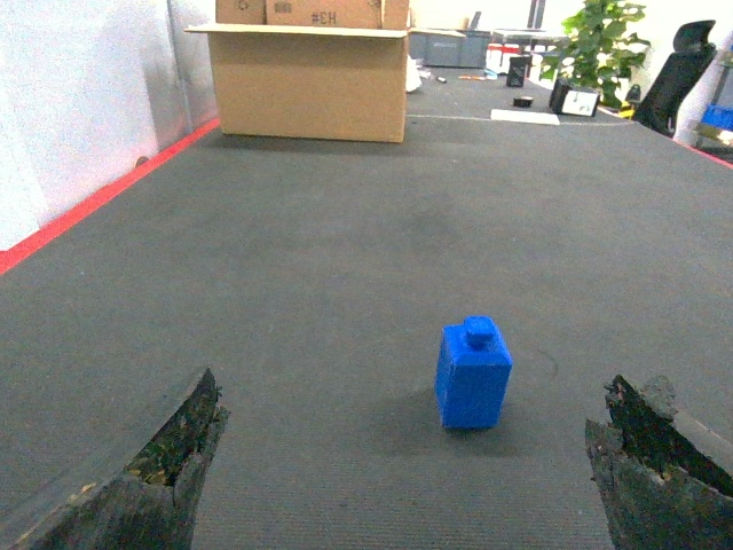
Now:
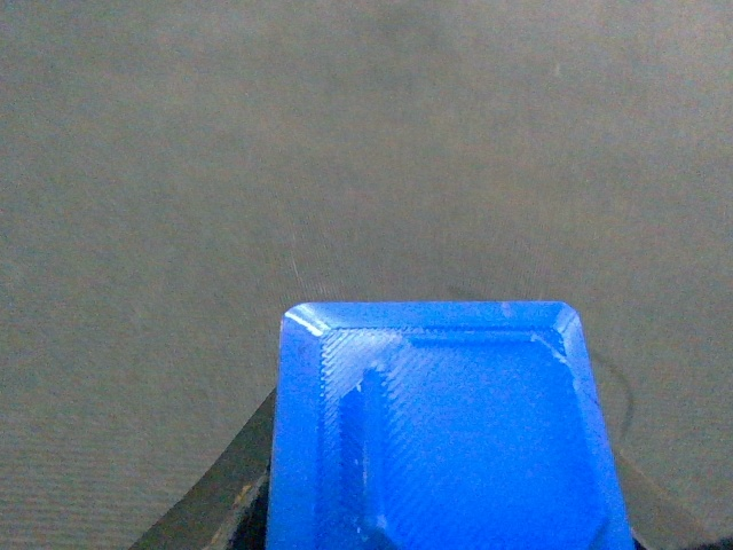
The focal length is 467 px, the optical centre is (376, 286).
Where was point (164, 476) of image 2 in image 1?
[360, 387]
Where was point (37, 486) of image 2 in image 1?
[306, 391]
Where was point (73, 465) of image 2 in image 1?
[319, 385]
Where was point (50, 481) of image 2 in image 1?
[311, 390]
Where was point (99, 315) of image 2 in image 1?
[311, 334]
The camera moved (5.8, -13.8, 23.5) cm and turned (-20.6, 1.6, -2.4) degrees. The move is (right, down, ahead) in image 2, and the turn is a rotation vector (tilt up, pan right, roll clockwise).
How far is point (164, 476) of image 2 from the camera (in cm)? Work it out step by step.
Same point in image 1: (360, 387)
Lens distortion: small
Corrected for the turn = (360, 387) rotated by (20.6, -1.6, 2.4) degrees = (346, 216)
Parallax in y = 216 - 476 = -260 px
Pixels from centre = 216 - 286 = -70 px
Depth = (focal length · move down - pixels from centre · move ahead) / parallax = (467 · (-13.8) - (-70) · 23.5) / (-260) = (-6444.6 - (-1645)) / (-260) = -4799.6 / (-260) = 18.5 cm
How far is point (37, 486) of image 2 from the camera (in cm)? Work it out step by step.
Same point in image 1: (306, 391)
Lens distortion: small
Corrected for the turn = (306, 391) rotated by (20.6, -1.6, 2.4) degrees = (293, 218)
Parallax in y = 218 - 486 = -268 px
Pixels from centre = 218 - 286 = -68 px
Depth = (focal length · move down - pixels from centre · move ahead) / parallax = (467 · (-13.8) - (-68) · 23.5) / (-268) = (-6444.6 - (-1598)) / (-268) = -4846.6 / (-268) = 18.1 cm
